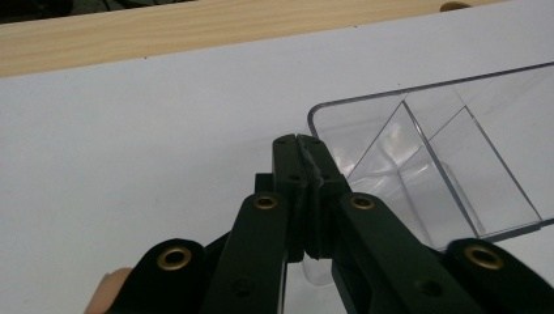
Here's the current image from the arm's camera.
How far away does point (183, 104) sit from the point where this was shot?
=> about 0.226 meters
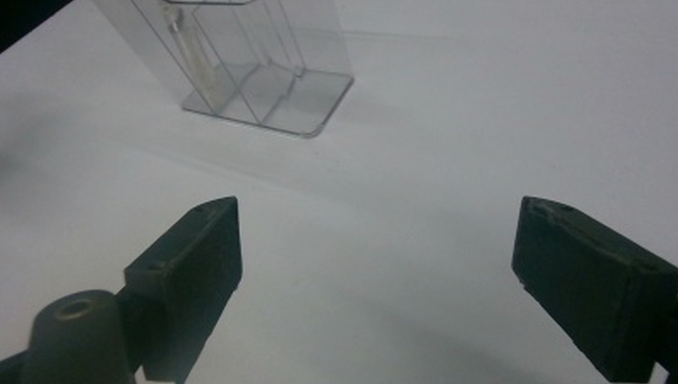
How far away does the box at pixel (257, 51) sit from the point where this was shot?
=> about 0.218 meters
